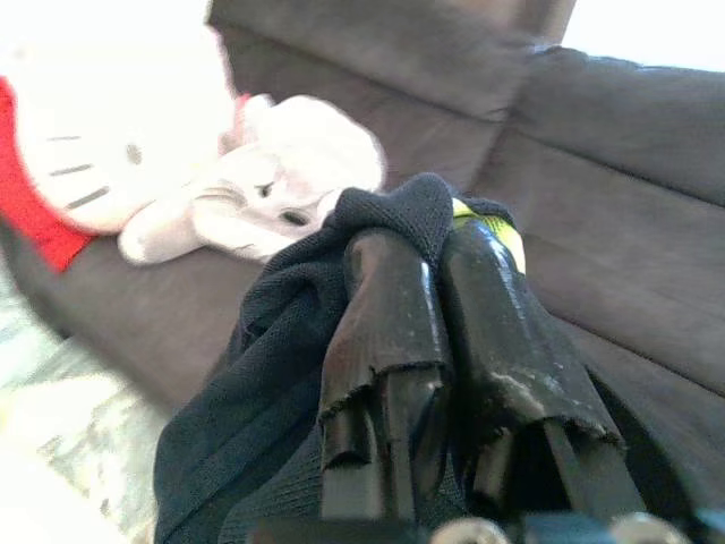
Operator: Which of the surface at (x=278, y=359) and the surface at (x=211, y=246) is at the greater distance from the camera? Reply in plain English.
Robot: The more distant is the surface at (x=211, y=246).
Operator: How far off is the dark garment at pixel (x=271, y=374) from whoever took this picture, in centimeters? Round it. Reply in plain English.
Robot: I'd say 12 cm.
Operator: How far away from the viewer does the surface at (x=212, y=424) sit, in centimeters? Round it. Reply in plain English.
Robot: 13 cm.
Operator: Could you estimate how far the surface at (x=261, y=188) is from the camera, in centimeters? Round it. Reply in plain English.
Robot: Close to 75 cm.
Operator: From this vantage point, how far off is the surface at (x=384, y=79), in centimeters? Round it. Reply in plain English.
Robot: It's roughly 102 cm from the lens.
